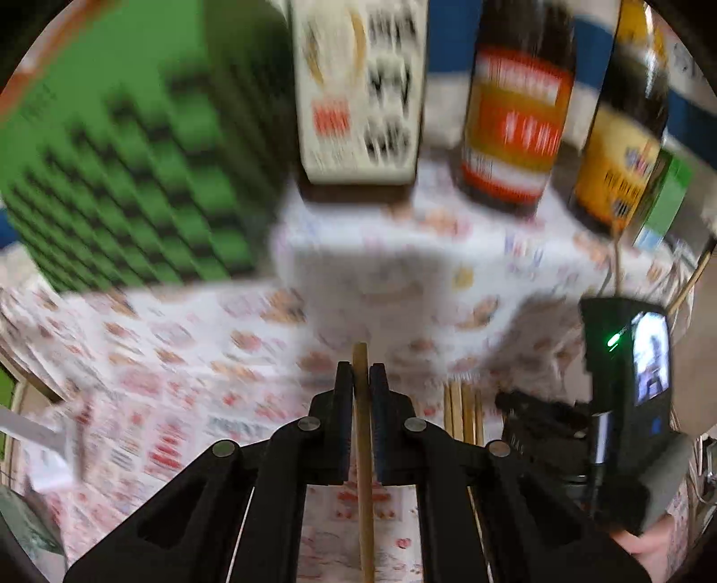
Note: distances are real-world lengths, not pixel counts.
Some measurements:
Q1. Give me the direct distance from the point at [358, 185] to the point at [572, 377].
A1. Roughly 0.249 m

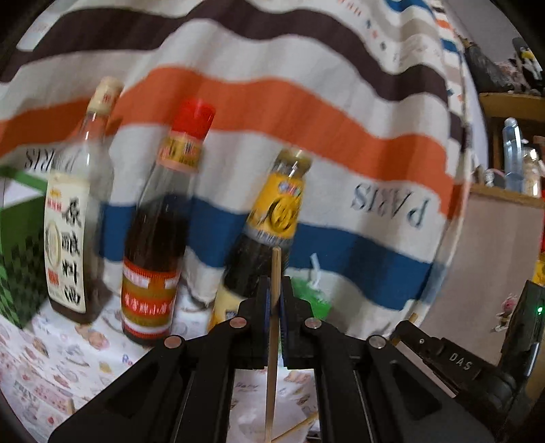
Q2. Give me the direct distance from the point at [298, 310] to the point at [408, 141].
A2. Roughly 0.239 m

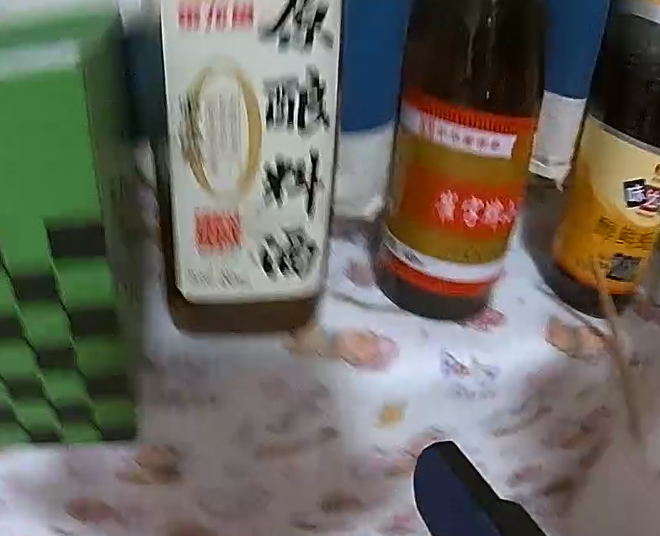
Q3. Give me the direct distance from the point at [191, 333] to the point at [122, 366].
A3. Roughly 0.071 m

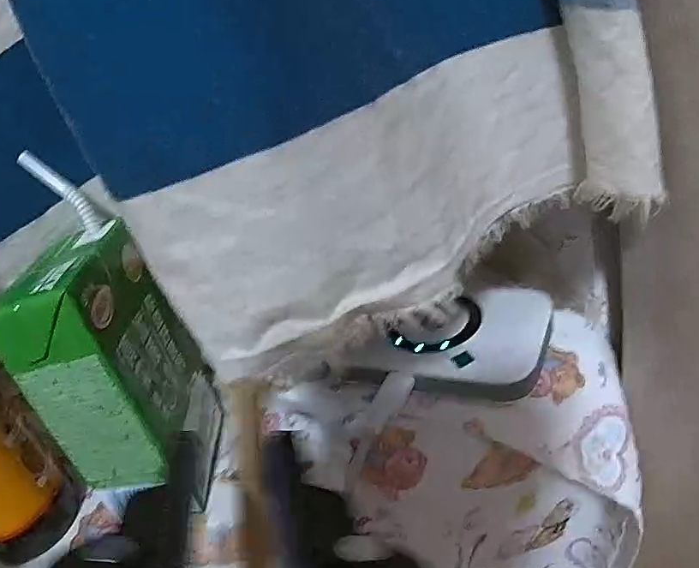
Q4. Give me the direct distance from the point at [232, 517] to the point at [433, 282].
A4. Roughly 0.127 m

